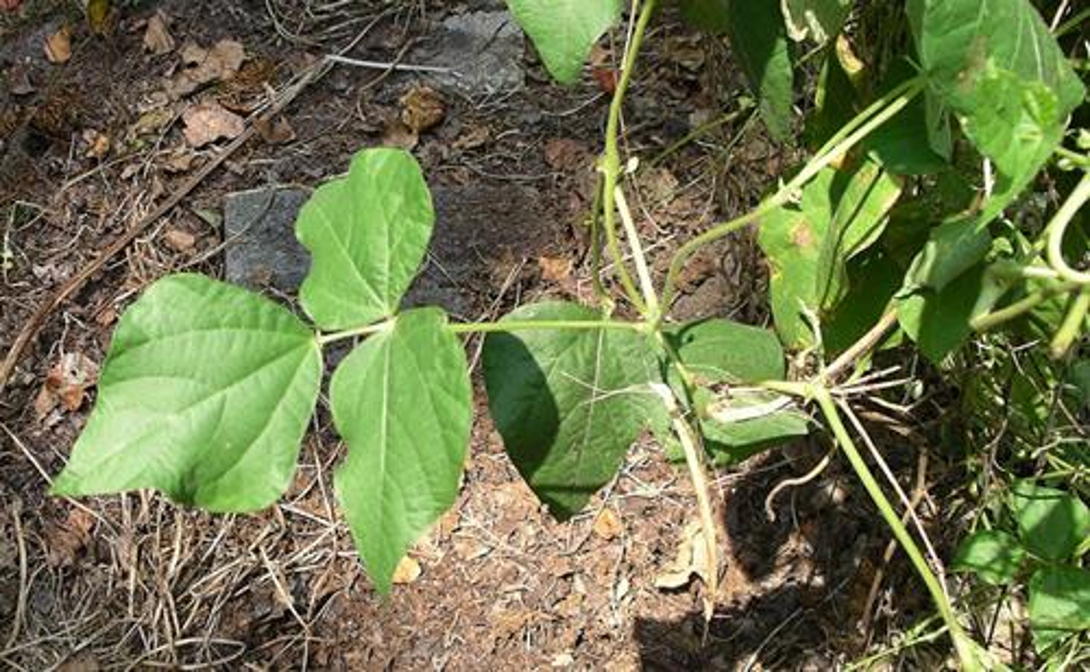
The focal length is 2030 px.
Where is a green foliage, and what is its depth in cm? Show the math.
Pixel: (402, 435)
Edges: (380, 590), (421, 308)
Size in the image = sqrt((421 - 380)^2 + (590 - 308)^2) = 285 px
Physical size: about 9.6 cm
Distance from the camera = focal length * physical size / size in the image = 2030 * 9.6 / 285 = 68.4 cm
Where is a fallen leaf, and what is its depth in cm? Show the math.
Pixel: (685, 559)
Edges: (668, 590), (703, 529)
Size in the image = sqrt((703 - 668)^2 + (590 - 529)^2) = 70 px
Physical size: about 3.5 cm
Distance from the camera = focal length * physical size / size in the image = 2030 * 3.5 / 70 = 101.5 cm
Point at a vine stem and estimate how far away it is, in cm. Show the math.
Pixel: (803, 175)
Edges: (663, 289), (925, 79)
Size in the image = sqrt((925 - 663)^2 + (289 - 79)^2) = 336 px
Physical size: about 12.1 cm
Distance from the camera = focal length * physical size / size in the image = 2030 * 12.1 / 336 = 73.1 cm
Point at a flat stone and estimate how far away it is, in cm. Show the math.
Pixel: (476, 53)
Edges: (413, 53), (522, 53)
Size in the image = 522 - 413 = 109 px
Physical size: about 6.6 cm
Distance from the camera = focal length * physical size / size in the image = 2030 * 6.6 / 109 = 122.9 cm
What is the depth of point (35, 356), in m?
1.146
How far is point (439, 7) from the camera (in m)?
1.262
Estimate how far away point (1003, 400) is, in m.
0.853
